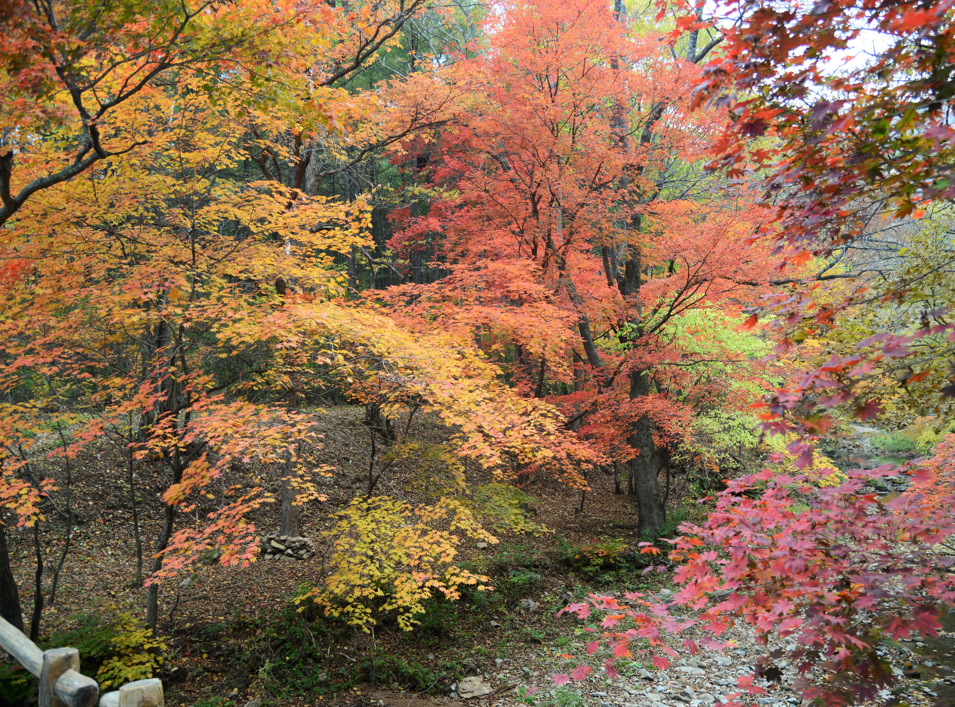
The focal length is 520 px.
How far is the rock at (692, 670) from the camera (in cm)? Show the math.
Edges: (674, 669), (705, 672)
Actual size ≈ 36.8 cm
Apparent size = sqrt((705 - 674)^2 + (672 - 669)^2) = 31 px
Distance from the camera = focal length * actual size / apparent size = 520 * 36.8 / 31 = 617.3 cm
